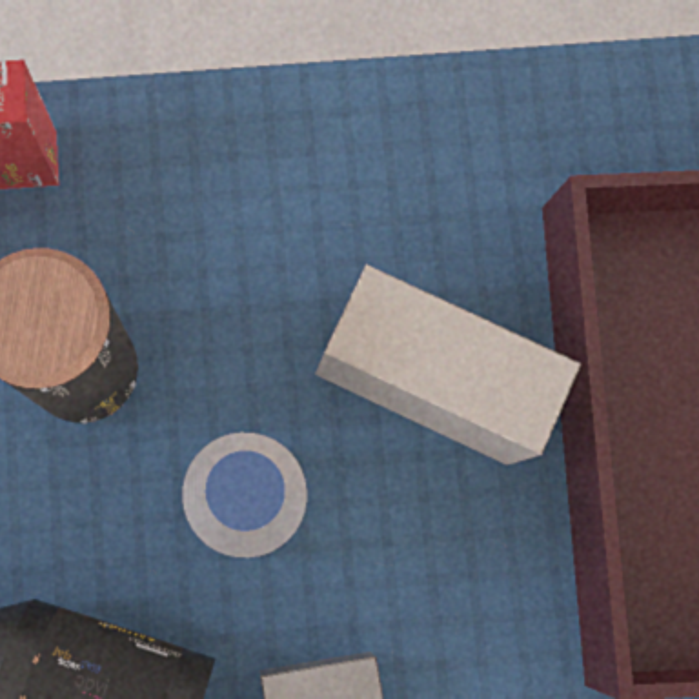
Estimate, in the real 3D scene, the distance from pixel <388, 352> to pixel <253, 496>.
10.1 centimeters

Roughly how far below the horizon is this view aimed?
79 deg

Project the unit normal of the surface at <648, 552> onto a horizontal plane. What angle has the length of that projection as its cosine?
90 deg

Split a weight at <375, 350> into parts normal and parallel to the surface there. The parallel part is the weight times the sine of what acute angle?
0 deg

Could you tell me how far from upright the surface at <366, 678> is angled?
90 deg

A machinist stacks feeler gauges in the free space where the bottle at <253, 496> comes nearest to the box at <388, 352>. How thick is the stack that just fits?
4.5 centimeters

